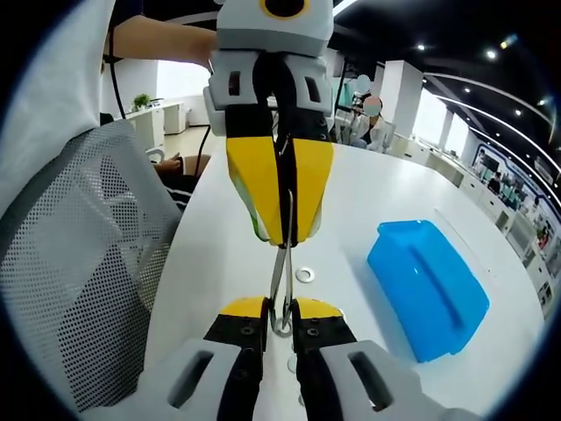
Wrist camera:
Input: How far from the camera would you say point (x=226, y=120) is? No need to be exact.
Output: Around 8 cm.
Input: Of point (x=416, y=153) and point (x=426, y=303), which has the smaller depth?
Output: Point (x=426, y=303).
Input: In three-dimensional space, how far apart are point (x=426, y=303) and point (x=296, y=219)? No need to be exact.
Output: Around 15 cm.
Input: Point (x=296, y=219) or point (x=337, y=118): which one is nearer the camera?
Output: Point (x=296, y=219).
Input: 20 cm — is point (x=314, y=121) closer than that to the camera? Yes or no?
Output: Yes.
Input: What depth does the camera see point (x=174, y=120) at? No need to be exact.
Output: Around 311 cm.
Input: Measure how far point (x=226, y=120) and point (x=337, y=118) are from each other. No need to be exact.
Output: Around 235 cm.
